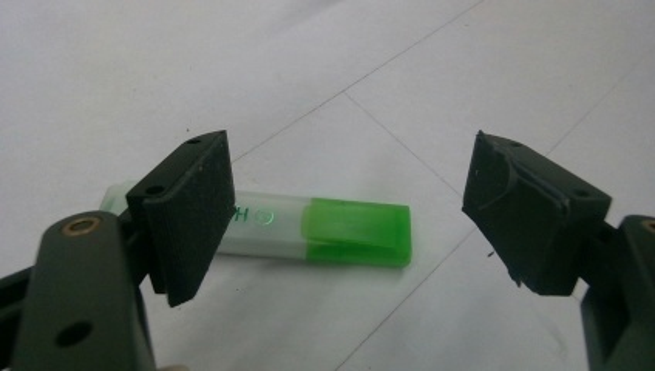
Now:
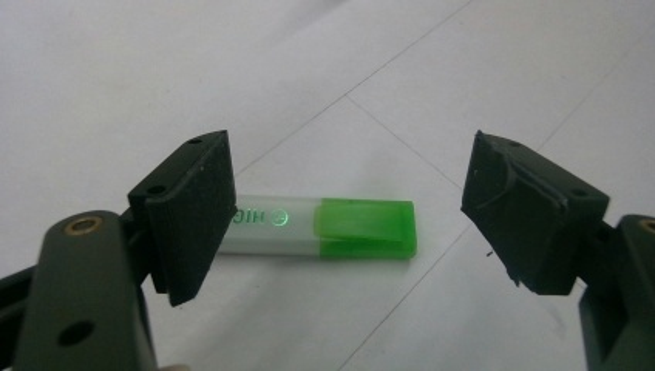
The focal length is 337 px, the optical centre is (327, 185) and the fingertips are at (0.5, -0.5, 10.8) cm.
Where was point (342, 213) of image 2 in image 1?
[333, 215]
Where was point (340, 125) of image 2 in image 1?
[336, 123]
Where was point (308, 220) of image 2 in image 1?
[295, 220]
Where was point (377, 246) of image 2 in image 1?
[369, 252]
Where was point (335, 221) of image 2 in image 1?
[325, 223]
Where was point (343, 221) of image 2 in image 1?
[333, 223]
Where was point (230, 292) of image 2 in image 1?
[209, 295]
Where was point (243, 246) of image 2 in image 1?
[225, 246]
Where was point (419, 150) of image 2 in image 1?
[418, 152]
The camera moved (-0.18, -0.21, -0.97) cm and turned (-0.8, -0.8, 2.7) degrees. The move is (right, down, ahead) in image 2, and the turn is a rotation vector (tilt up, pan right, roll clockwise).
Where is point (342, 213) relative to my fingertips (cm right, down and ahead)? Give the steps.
Match in image 1: (333, 215)
Lens distortion: small
Without the rotation = (333, 215) rotated by (0.8, 0.8, -2.7) degrees = (339, 210)
Disparity in x = 339 - 342 = -3 px, too small to triangulate
Depth by eye ≈ 14.3 cm
Right of the camera = (x - centre x) · depth / focal length = (342 - 327) · 14.3 / 337 = 0.6 cm
Down from the camera = (y - centre y) · depth / focal length = (213 - 185) · 14.3 / 337 = 1.2 cm
From the fingertips = (right, down, depth) - fingertips = (0.6, 1.2, 14.3) - (0.5, -0.5, 10.8) = (0.1, 1.7, 3.5) cm
Between the fingers? no
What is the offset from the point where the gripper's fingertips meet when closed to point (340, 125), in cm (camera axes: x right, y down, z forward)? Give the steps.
Match in image 1: (336, 123)
Lens distortion: small
Without the rotation = (336, 123) rotated by (0.8, 0.8, -2.7) degrees = (338, 118)
Disparity in y = 118 - 125 = -7 px, too small to triangulate
Depth by eye ≈ 17.5 cm
Right of the camera = (x - centre x) · depth / focal length = (340 - 327) · 17.5 / 337 = 0.7 cm
Down from the camera = (y - centre y) · depth / focal length = (125 - 185) · 17.5 / 337 = -3.1 cm
From the fingertips = (right, down, depth) - fingertips = (0.7, -3.1, 17.5) - (0.5, -0.5, 10.8) = (0.2, -2.6, 6.7) cm
Between the fingers? no
